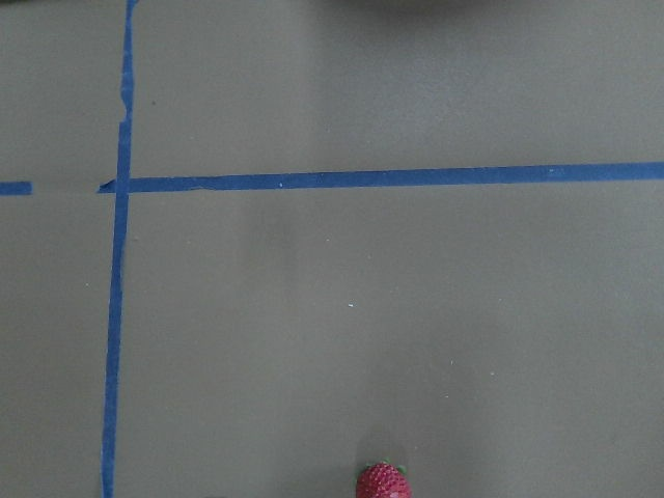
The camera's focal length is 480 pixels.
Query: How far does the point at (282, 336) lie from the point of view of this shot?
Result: 30.5cm
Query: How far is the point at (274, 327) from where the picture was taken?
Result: 30.6cm
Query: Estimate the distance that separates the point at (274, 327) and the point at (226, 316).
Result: 3.3cm
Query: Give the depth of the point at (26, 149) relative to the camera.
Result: 34.6cm
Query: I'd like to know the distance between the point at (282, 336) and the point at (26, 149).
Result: 23.2cm
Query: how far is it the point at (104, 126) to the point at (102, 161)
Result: 2.5cm
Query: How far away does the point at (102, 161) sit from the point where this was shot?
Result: 33.5cm
